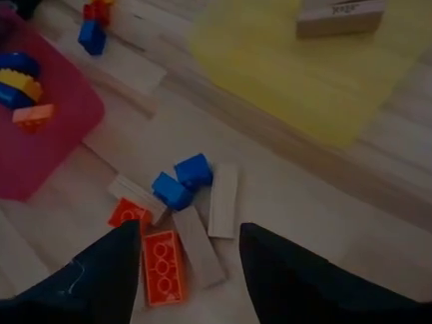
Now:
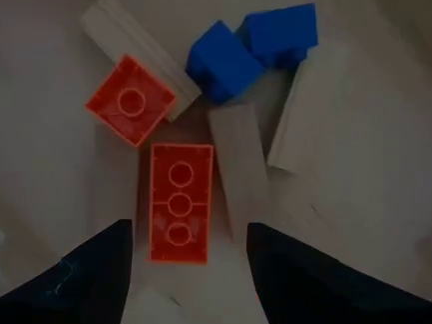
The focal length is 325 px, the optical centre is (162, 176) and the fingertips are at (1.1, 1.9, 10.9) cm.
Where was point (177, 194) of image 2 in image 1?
[160, 261]
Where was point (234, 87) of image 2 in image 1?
[175, 199]
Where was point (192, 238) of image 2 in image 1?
[171, 286]
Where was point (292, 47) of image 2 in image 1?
[197, 174]
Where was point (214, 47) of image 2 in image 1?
[161, 184]
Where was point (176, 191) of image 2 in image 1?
[159, 259]
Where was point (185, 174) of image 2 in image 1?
[162, 249]
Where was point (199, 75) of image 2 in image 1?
[161, 198]
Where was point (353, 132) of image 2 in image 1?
[261, 208]
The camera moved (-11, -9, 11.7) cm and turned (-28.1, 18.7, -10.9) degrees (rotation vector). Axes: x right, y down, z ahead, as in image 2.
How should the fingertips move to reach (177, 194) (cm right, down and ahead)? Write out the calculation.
Same point in image 1: (160, 261)
Lens distortion: small
Corrected for the turn = (160, 261) rotated by (28.1, -18.7, 10.9) degrees = (47, 85)
Disparity in x = 47 - 177 = -130 px
Pixels from centre = 47 - 162 = -115 px
Depth = (focal length * move right - pixels from centre * move ahead) / disparity = (325 * (-11) - (-115) * 11.7) / (-130) = (-3575 - (-1345.5)) / (-130) = -2229.5 / (-130) = 17.1 cm
Right of the camera = (x - centre x) * depth / focal length = (177 - 162) * 17.1 / 325 = 0.8 cm
Down from the camera = (y - centre y) * depth / focal length = (194 - 176) * 17.1 / 325 = 0.9 cm
Offset = (right, down, depth) - fingertips = (0.8, 0.9, 17.1) - (1.1, 1.9, 10.9) = (-0.3, -1.0, 6.2) cm
Between the fingers? no
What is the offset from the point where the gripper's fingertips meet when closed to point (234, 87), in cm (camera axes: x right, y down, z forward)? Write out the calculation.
Same point in image 1: (175, 199)
Lens distortion: small
Corrected for the turn = (175, 199) rotated by (28.1, -18.7, 10.9) degrees = (72, 19)
Disparity in x = 72 - 234 = -162 px
Pixels from centre = 72 - 162 = -90 px
Depth = (focal length * move right - pixels from centre * move ahead) / disparity = (325 * (-11) - (-90) * 11.7) / (-162) = (-3575 - (-1053)) / (-162) = -2522 / (-162) = 15.6 cm
Right of the camera = (x - centre x) * depth / focal length = (234 - 162) * 15.6 / 325 = 3.5 cm
Down from the camera = (y - centre y) * depth / focal length = (87 - 176) * 15.6 / 325 = -4.3 cm
Offset = (right, down, depth) - fingertips = (3.5, -4.3, 15.6) - (1.1, 1.9, 10.9) = (2.4, -6.2, 4.7) cm
Between the fingers? no
